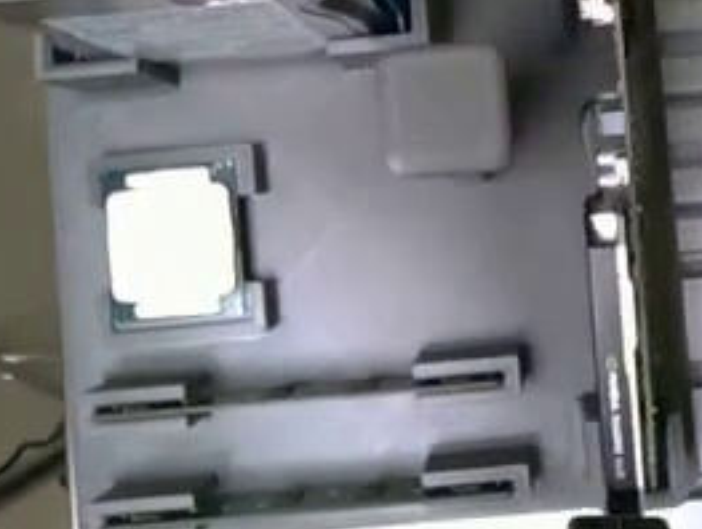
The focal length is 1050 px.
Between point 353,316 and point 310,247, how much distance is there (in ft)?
0.094

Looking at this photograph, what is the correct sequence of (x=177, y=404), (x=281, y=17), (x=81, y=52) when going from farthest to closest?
(x=177, y=404) > (x=81, y=52) > (x=281, y=17)

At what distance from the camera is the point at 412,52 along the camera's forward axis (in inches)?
9.18

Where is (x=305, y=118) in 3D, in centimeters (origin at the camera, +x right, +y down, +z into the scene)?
(-1.5, -5.2, 37.7)

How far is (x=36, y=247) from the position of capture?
4.253 ft

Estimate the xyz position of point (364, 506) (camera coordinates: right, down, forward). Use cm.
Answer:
(0.6, 8.1, 37.0)

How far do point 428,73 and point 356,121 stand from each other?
143mm

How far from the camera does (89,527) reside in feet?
1.229

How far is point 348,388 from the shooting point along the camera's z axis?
373mm

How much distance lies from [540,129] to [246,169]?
0.102 metres

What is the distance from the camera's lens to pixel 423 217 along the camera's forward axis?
0.372m

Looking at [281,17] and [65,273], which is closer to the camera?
[281,17]

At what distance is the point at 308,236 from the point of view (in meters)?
0.379

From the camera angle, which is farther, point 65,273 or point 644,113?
point 65,273

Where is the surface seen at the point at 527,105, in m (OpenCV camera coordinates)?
(0.062, -0.056, 0.363)

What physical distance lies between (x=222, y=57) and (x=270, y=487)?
15.0 cm

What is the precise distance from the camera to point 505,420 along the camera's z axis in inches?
14.57

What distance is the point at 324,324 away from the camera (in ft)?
1.244

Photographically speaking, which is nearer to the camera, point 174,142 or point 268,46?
point 268,46

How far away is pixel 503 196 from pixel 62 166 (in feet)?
0.512

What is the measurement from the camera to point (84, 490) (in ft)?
1.300

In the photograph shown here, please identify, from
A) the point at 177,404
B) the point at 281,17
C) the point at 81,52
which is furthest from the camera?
the point at 177,404

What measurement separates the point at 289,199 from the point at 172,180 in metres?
0.040
